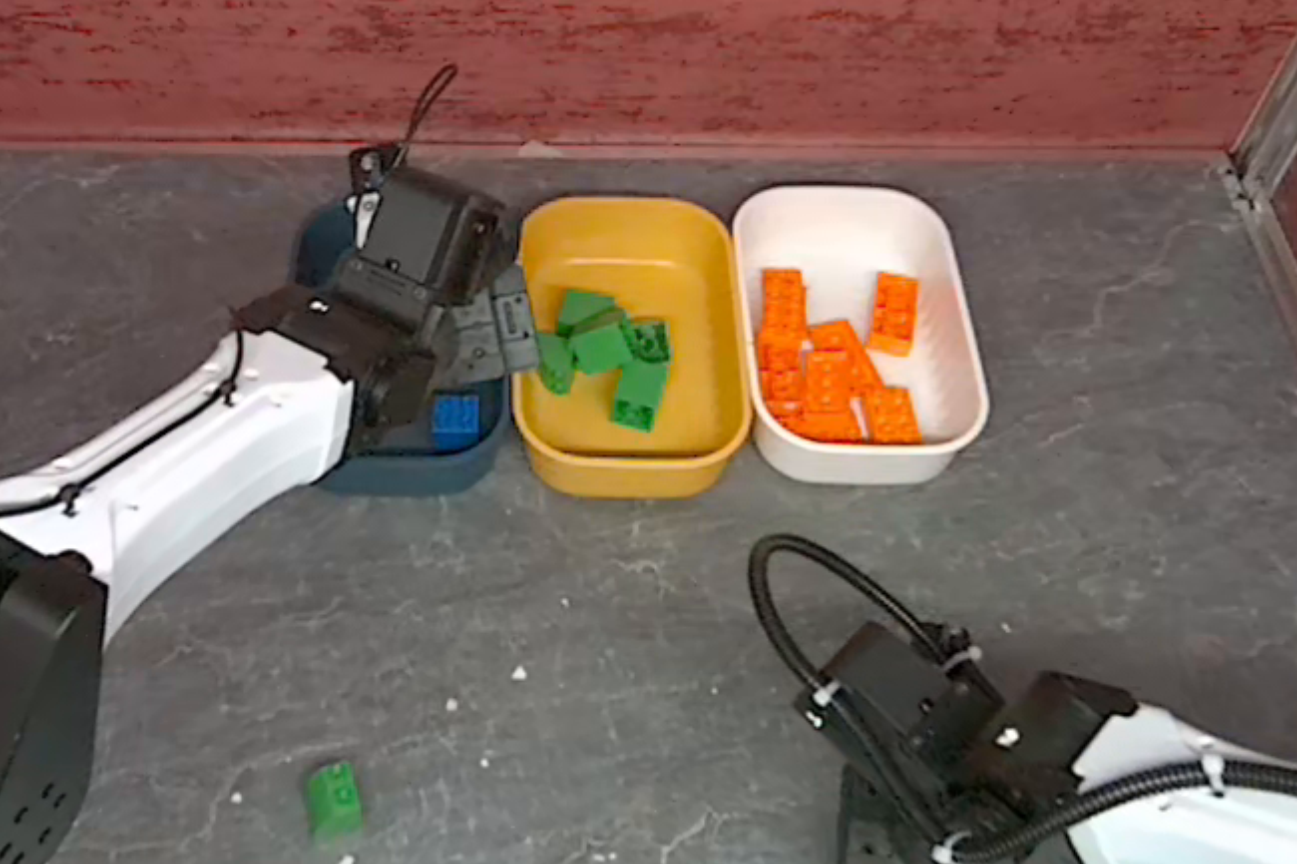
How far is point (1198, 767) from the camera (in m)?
0.569
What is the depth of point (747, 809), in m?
0.890
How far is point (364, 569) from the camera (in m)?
0.992
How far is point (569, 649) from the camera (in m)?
0.952
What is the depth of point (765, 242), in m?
1.128
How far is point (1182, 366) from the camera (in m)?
1.099
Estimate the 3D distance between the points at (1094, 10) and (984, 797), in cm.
73.2
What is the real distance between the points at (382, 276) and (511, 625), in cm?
34.0
